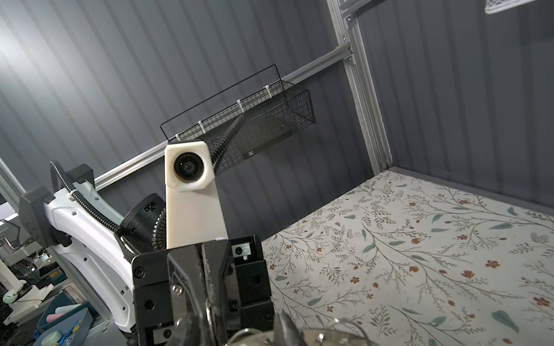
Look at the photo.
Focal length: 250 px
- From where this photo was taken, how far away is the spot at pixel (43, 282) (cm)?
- Roughly 97.1 centimeters
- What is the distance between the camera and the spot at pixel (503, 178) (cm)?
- Roughly 61.0 centimeters
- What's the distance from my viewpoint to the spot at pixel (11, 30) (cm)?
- Roughly 50.9 centimeters
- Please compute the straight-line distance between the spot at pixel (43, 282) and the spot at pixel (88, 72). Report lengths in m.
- Roughly 1.030 meters
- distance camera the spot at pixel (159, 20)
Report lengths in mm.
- Roughly 618 millimeters
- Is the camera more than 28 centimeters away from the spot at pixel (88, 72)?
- Yes
